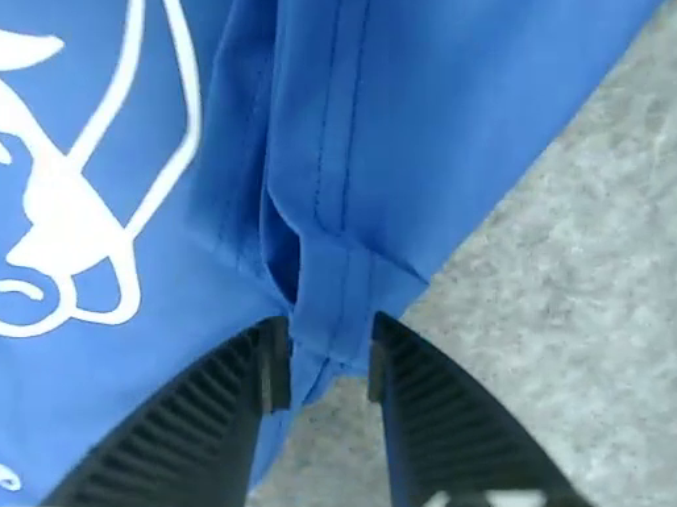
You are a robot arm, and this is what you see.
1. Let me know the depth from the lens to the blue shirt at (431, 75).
0.124m
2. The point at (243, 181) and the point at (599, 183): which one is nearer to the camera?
the point at (243, 181)
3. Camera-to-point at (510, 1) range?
0.120m
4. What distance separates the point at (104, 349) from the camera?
0.166m
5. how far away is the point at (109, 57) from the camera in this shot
0.133m
